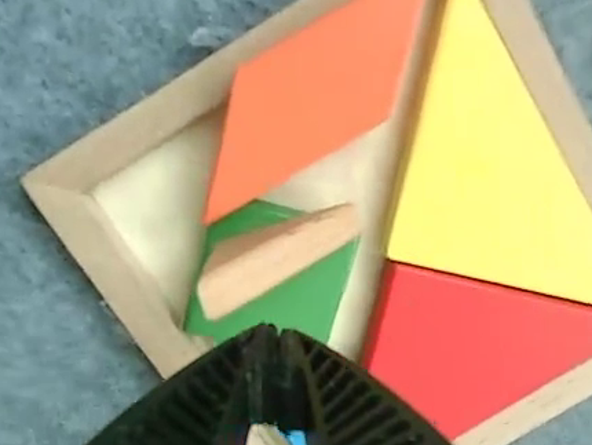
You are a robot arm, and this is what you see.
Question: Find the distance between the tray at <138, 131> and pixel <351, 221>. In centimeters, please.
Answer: About 5.3 centimeters.

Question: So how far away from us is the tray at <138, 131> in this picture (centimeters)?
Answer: It's roughly 14.1 centimeters from the lens.

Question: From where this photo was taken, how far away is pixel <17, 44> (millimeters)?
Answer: About 145 millimeters.

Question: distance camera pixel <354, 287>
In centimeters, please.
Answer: Approximately 15.7 centimeters.

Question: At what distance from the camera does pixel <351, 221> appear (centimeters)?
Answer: Somewhere near 14.5 centimeters.

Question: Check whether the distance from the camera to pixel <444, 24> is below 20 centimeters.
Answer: yes

